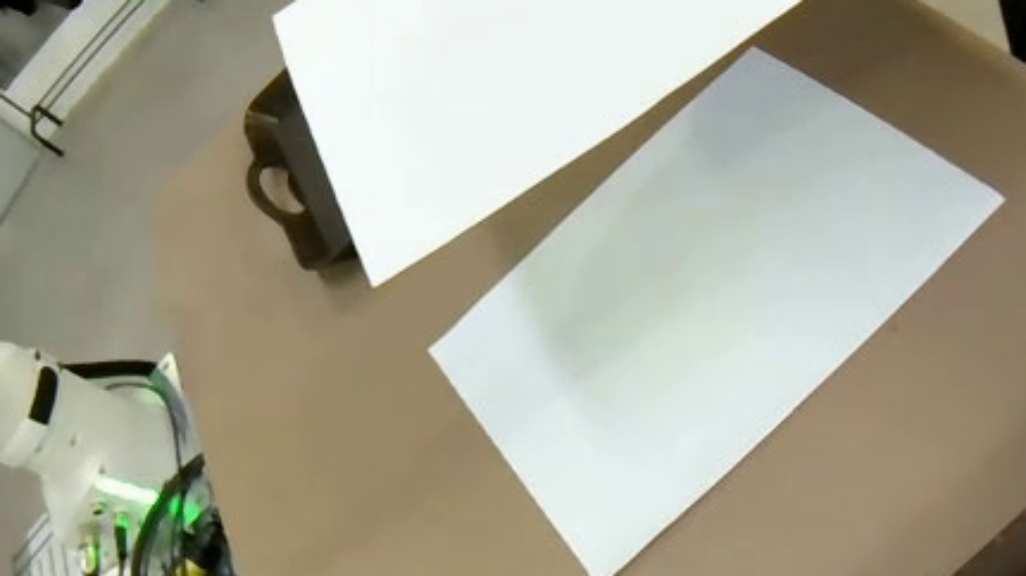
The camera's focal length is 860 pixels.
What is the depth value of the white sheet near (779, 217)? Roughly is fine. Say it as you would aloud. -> forty-seven centimetres
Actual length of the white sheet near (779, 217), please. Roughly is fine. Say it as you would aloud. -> twenty-nine centimetres
